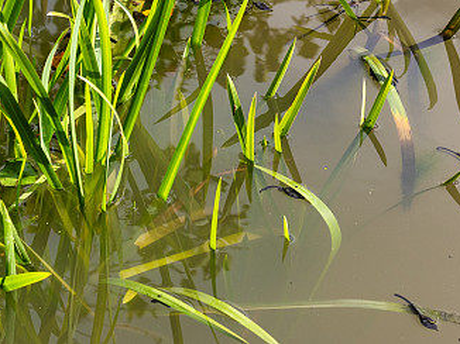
Give me the depth of the bent grass blade at (316, 206). Reply in plain English.
The depth of the bent grass blade at (316, 206) is 6.9 feet.

